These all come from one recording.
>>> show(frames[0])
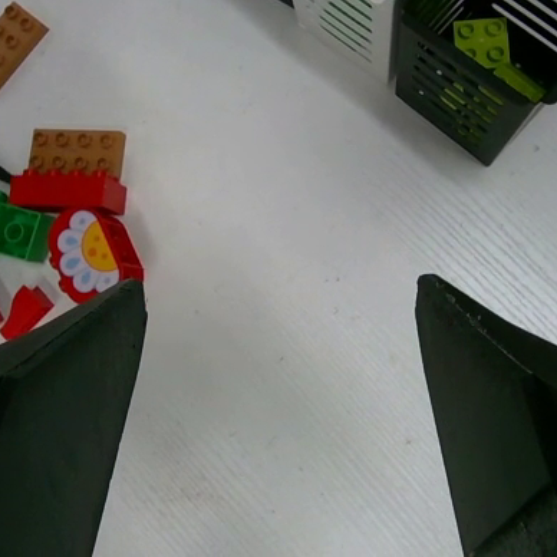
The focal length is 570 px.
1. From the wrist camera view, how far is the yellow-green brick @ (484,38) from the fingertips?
Around 253 mm to the yellow-green brick @ (484,38).
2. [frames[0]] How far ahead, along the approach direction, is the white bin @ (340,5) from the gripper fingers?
Approx. 197 mm.
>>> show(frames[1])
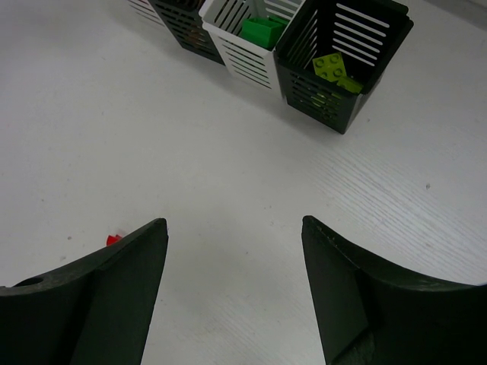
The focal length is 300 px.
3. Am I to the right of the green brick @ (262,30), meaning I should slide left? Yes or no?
No.
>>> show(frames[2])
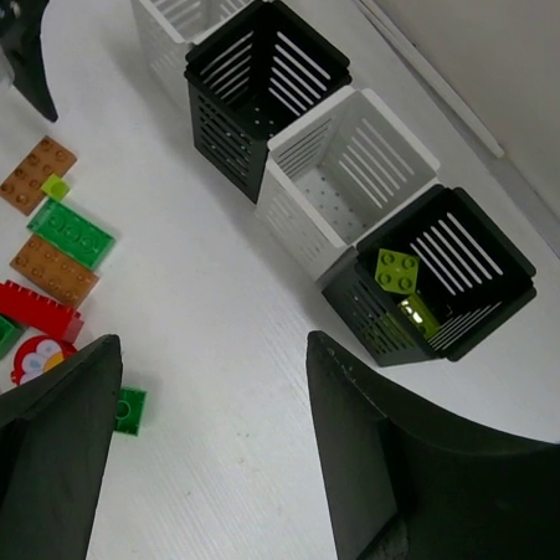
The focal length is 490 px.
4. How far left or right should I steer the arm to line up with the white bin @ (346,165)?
It comes to 96 mm to the right.
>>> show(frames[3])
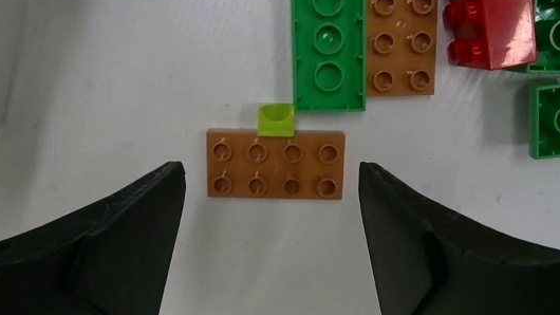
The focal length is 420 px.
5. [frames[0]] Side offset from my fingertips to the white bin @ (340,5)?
That's 28 mm to the right.
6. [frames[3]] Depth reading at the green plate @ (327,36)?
I'd estimate 179 mm.
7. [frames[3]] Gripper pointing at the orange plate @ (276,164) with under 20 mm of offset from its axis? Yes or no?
No.
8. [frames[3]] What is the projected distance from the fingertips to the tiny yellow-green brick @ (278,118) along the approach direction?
Approximately 37 mm.
